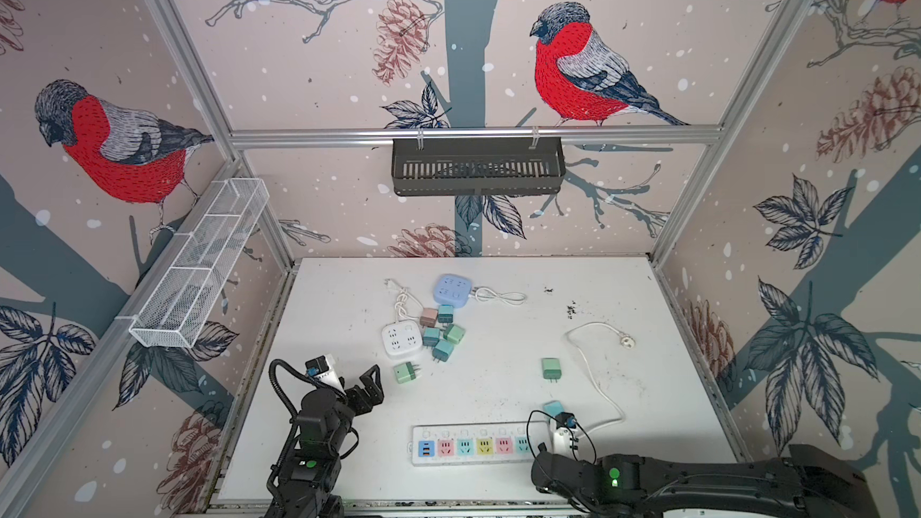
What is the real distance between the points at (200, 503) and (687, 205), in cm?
143.1
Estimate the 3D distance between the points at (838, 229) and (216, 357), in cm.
127.0
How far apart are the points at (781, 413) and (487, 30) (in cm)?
99.3
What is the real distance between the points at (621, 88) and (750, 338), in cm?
63.6
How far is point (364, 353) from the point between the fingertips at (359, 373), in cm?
17.1
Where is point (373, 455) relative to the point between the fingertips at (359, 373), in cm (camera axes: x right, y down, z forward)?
3.0, 18.1, -0.3
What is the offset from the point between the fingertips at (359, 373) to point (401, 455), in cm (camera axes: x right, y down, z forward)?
9.4, 17.9, -0.7
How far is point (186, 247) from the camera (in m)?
0.770
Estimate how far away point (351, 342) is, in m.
1.054
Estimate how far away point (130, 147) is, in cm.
69.7
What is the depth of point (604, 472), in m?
0.602
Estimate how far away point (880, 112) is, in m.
0.580
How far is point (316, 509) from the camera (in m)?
0.589
